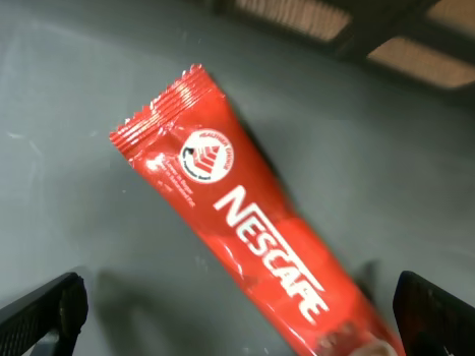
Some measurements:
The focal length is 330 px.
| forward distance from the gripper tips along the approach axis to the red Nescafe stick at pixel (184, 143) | 1.8 cm |
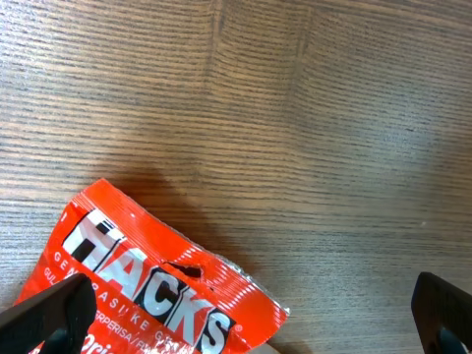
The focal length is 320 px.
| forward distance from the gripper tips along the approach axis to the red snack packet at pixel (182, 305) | 3.0 cm |
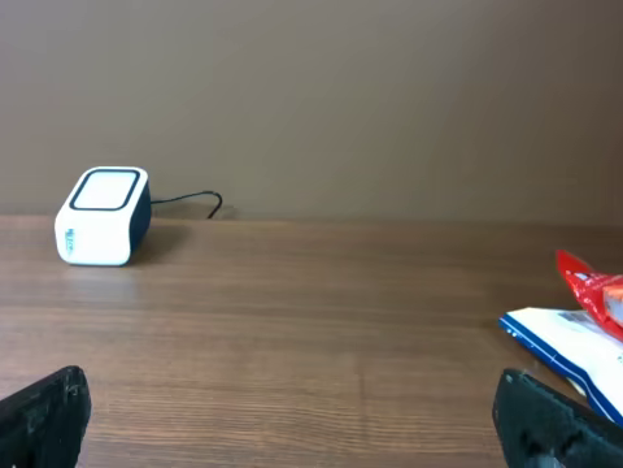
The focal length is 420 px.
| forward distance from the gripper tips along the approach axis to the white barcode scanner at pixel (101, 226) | 36.9 cm |
